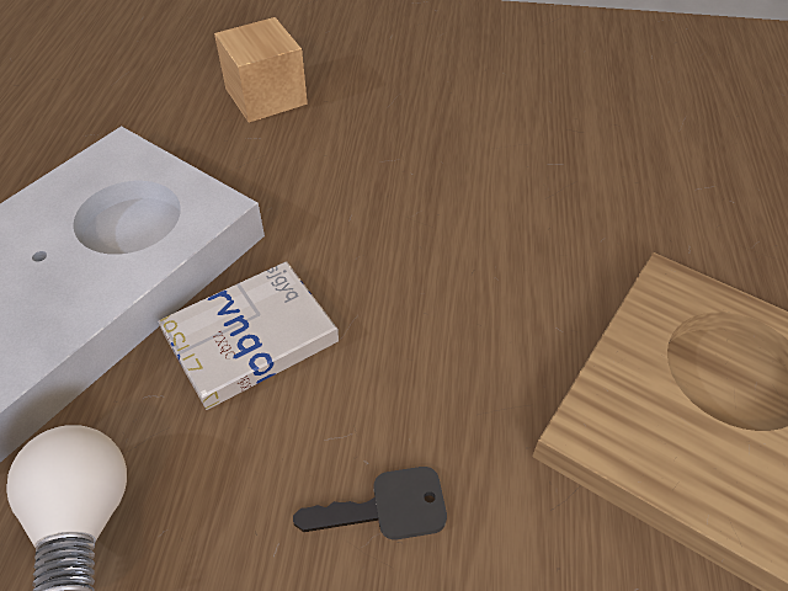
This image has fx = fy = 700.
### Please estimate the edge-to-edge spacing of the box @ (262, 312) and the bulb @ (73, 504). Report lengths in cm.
3 cm

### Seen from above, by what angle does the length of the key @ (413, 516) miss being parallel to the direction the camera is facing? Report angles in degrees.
80°

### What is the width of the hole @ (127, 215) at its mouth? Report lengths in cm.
4 cm

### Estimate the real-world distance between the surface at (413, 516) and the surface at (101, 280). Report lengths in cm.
15 cm

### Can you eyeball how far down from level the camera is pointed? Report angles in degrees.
51°

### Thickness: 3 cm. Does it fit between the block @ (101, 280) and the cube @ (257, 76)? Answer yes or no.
Yes

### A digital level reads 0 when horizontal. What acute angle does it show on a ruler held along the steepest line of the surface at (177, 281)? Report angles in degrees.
90°

